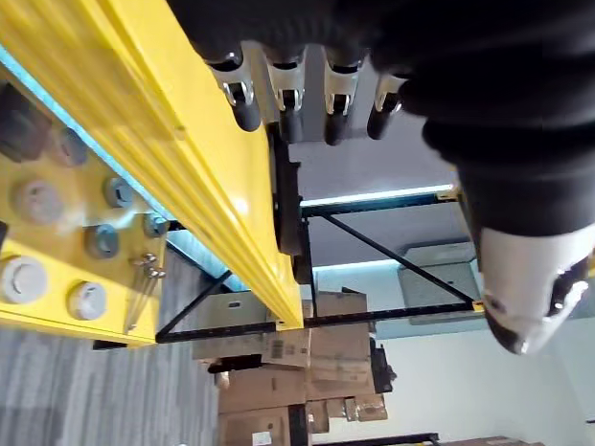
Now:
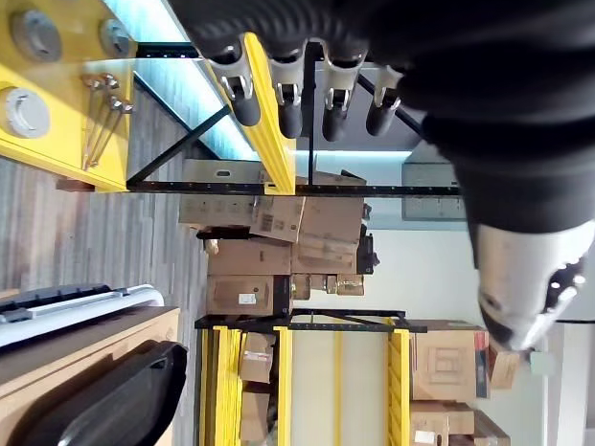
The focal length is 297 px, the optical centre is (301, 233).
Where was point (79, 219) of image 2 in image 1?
[108, 376]
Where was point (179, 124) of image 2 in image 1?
[195, 267]
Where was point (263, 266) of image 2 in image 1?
[277, 396]
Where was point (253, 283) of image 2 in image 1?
[267, 419]
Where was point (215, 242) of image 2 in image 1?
[225, 375]
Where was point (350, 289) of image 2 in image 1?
[371, 413]
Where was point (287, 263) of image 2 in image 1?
[301, 390]
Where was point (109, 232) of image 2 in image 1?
[132, 383]
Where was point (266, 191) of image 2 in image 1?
[278, 328]
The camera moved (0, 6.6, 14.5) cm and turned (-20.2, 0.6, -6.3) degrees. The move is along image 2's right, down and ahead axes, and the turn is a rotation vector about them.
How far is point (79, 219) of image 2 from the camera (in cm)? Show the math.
Match in image 1: (108, 376)
Lens distortion: small
Without the rotation = (108, 376) rotated by (20.2, -0.6, 6.3) degrees = (112, 243)
Parallax in x = 112 - 79 = 33 px
Pixels from centre = 112 - 301 = -189 px
Depth = (focal length * move right - pixels from centre * move ahead) / parallax = (297 * 0 - (-189) * 14.5) / 33 = (0 - (-2740.5)) / 33 = 2740.5 / 33 = 83.0 cm
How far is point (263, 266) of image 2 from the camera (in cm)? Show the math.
Match in image 1: (277, 396)
Lens distortion: small
Without the rotation = (277, 396) rotated by (20.2, -0.6, 6.3) degrees = (266, 275)
Parallax in y = 275 - 266 = 9 px, too small to triangulate
Estimated depth ~ 167.0 cm
